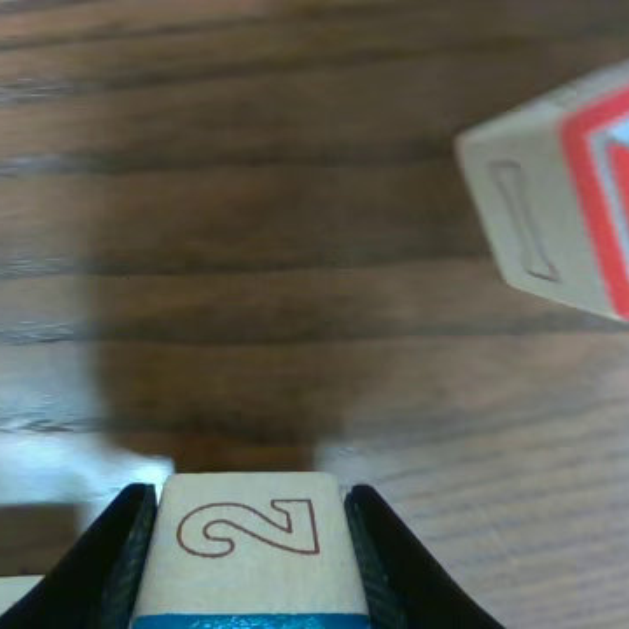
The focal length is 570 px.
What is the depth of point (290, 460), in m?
0.110
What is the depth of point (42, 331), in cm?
10.2
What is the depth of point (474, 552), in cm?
11.7
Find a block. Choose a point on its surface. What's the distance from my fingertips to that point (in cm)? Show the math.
Where the fingertips would meet: pixel (239, 516), depth ≈ 9.5 cm
Block: pixel (250, 566), depth ≈ 7.5 cm
Forward = object depth - fingertip depth = 7.5 - 9.5 = -2.0 cm
Right of the fingertips ≈ 0.2 cm
Down from the fingertips ≈ 0.0 cm
Straight-line distance = √(forward² + right² + down²) = √((-2.0)² + 0.2² + 0.0²) = 2.0 cm
